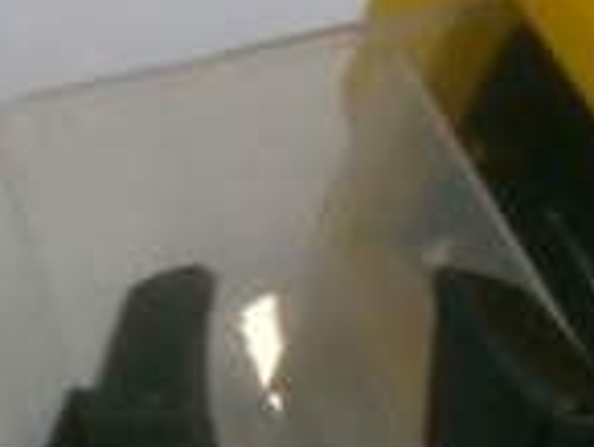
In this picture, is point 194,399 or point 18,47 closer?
point 194,399

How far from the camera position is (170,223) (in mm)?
169

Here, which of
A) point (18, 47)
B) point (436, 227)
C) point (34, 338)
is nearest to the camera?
point (34, 338)

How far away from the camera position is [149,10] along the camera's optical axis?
11.44 inches

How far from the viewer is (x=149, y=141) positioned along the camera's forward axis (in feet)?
0.482

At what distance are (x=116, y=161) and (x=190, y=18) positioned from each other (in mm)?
157

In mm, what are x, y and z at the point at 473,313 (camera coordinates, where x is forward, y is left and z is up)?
(89, -17, -9)

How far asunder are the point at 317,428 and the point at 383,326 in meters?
0.035

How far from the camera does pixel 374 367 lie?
0.217 meters

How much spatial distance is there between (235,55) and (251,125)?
0.016 m

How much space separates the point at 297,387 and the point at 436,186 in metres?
0.086

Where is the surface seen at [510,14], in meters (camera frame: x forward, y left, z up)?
(0.160, -0.037, 0.036)

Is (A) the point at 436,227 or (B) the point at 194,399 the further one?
(A) the point at 436,227

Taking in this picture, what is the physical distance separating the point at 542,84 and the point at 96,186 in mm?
94

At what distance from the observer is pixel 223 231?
0.184 meters

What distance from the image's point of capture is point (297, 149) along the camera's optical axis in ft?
0.556

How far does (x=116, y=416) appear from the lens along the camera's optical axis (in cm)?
7.3

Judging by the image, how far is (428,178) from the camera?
0.156 m

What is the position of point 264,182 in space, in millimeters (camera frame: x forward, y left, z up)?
(174, 7, 8)

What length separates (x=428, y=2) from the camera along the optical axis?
0.159 metres

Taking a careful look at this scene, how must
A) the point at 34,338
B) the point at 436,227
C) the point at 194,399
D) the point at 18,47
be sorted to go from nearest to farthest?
the point at 194,399 < the point at 34,338 < the point at 436,227 < the point at 18,47

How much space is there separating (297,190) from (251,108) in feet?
0.114

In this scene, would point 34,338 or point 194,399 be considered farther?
point 34,338
